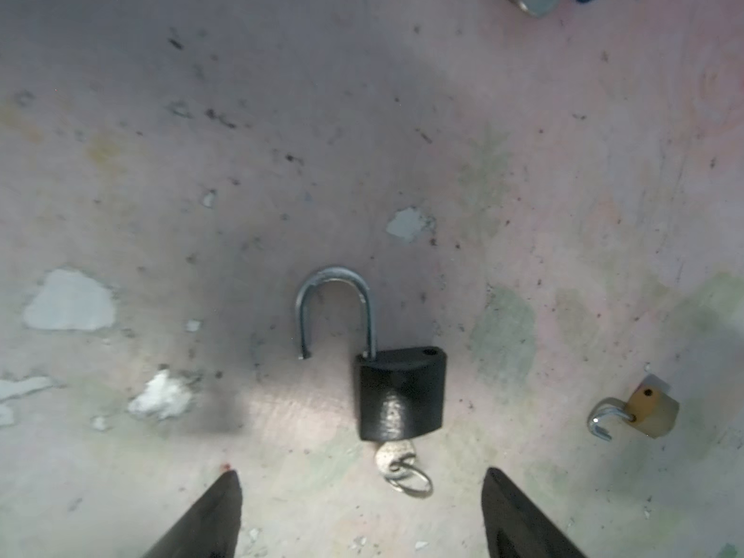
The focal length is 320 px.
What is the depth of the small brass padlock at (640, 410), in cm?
16.0
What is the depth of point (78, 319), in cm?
9.0
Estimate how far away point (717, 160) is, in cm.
13.4
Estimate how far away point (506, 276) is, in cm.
12.3
